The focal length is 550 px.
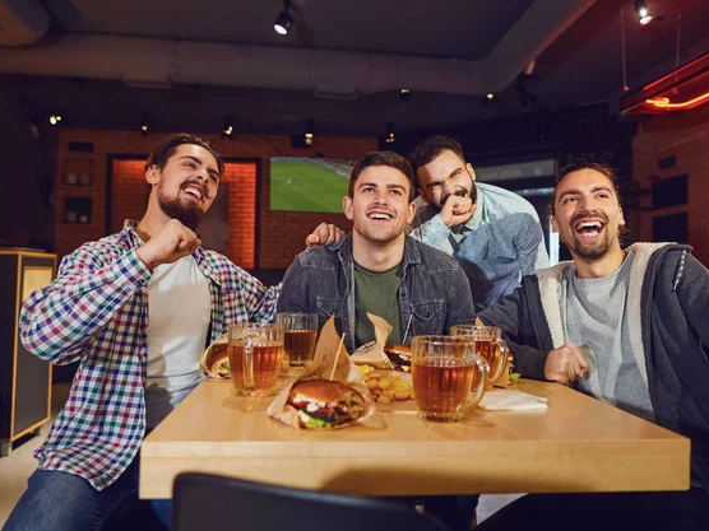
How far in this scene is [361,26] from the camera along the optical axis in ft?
16.5

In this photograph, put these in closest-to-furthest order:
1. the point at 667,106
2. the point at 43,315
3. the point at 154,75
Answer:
1. the point at 43,315
2. the point at 667,106
3. the point at 154,75

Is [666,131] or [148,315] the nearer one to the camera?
[148,315]

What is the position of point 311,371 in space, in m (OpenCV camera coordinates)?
(-0.08, 0.19, 1.00)

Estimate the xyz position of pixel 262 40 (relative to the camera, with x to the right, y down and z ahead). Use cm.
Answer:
(-90, -220, 536)

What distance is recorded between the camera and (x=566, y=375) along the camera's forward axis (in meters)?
1.41

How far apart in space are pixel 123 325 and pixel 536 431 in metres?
1.25

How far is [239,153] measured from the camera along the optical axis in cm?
816

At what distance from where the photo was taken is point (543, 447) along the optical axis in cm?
85

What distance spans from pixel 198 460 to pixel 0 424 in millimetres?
3487

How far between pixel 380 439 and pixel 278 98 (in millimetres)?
6228

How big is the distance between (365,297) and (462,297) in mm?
355

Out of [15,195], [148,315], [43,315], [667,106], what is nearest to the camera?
[43,315]

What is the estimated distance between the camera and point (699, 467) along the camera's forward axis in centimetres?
142

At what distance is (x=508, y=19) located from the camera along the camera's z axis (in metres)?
4.89

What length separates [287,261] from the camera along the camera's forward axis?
8264 millimetres

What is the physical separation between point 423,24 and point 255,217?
4.06 meters

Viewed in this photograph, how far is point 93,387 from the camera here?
62.0 inches

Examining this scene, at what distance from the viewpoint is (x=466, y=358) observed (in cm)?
101

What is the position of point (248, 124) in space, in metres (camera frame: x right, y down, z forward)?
(-1.49, -1.97, 7.67)

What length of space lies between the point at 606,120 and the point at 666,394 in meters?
5.83

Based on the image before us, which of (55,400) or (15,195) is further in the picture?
(15,195)

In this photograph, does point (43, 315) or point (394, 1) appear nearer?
point (43, 315)
